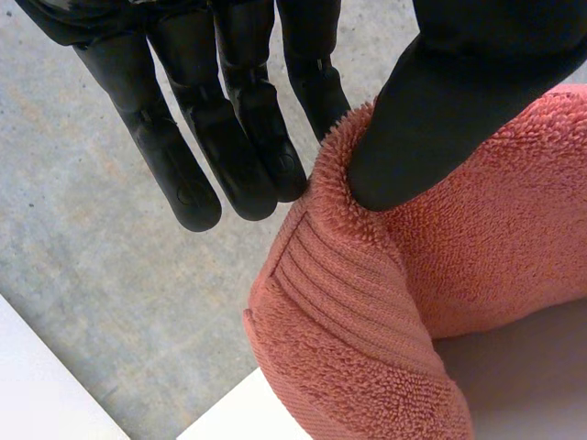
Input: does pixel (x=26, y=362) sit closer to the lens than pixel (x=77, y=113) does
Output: Yep
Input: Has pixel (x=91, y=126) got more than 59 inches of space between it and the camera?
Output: Nope
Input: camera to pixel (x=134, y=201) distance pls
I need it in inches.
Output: 24.8 inches
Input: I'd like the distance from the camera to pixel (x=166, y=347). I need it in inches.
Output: 25.0 inches
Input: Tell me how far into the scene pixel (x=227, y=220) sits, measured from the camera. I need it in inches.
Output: 25.9 inches
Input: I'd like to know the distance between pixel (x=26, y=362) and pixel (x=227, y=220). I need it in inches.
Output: 14.7 inches
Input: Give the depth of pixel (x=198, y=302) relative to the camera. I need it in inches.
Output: 25.4 inches
